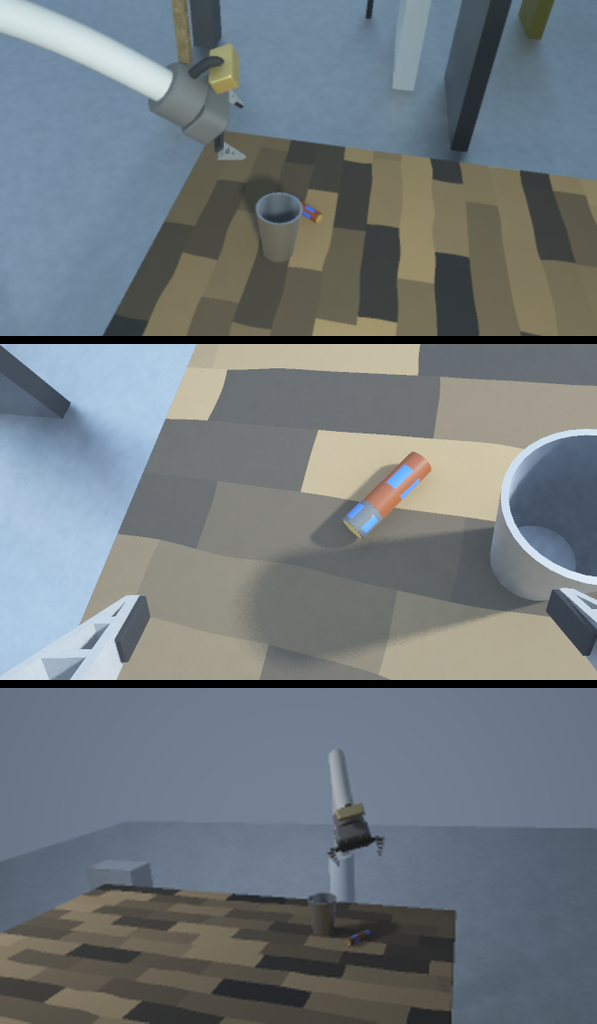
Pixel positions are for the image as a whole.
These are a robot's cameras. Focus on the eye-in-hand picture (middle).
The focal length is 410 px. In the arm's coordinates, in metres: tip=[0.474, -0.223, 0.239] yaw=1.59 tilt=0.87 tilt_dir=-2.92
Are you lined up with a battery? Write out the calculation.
Battery: pixel (387, 494)
Spot straight below the gripper: (385, 649)
Offset right in the picture: about 0.011 m
Offset up in the picture: about 0.092 m
Picture right, in the arm's axes = (cos(yaw), sin(yaw)) = (cos(1.59), sin(1.59)) = (-0.019, 1.000)
Picture up, in the arm's axes = (-sin(yaw), cos(yaw)) = (-1.000, -0.019)
Move = offset right * picture right + offset up * picture up = 0.011 * (-0.019, 1.000) + 0.092 * (-1.000, -0.019) = (-0.092, 0.009) m
Goal = tip + move = (0.474, -0.223) + (-0.092, 0.009) = (0.382, -0.214) m
Length of the move = sqrt((-0.092)^2 + 0.009^2) = 0.092 m
Lined up (within 0.02 m)? 0.092 >= 0.02, so no
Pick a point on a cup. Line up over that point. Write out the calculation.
Cup: pixel (548, 517)
Spot straight below the gripper: (385, 649)
Offset right in the picture: about 0.098 m
Offset up in the picture: about 0.066 m
Picture right, in the arm's axes = (cos(yaw), sin(yaw)) = (cos(1.59), sin(1.59)) = (-0.019, 1.000)
Picture up, in the arm's axes = (-sin(yaw), cos(yaw)) = (-1.000, -0.019)
Move = offset right * picture right + offset up * picture up = 0.098 * (-0.019, 1.000) + 0.066 * (-1.000, -0.019) = (-0.068, 0.097) m
Goal = tip + move = (0.474, -0.223) + (-0.068, 0.097) = (0.406, -0.126) m
Length of the move = sqrt((-0.068)^2 + 0.097^2) = 0.118 m
Lined up before moving (within 0.02 m)? 0.118 >= 0.02, so no
